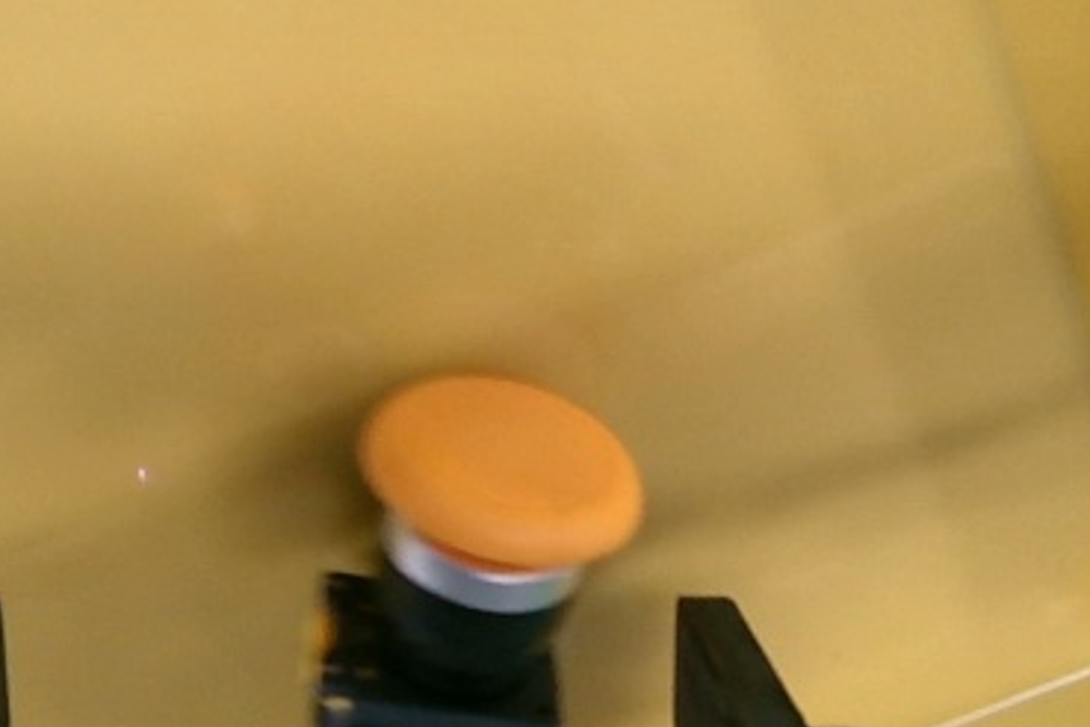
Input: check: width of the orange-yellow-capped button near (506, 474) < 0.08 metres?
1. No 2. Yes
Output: 2
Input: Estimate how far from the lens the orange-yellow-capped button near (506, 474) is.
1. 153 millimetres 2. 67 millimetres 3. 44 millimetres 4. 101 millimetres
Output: 1
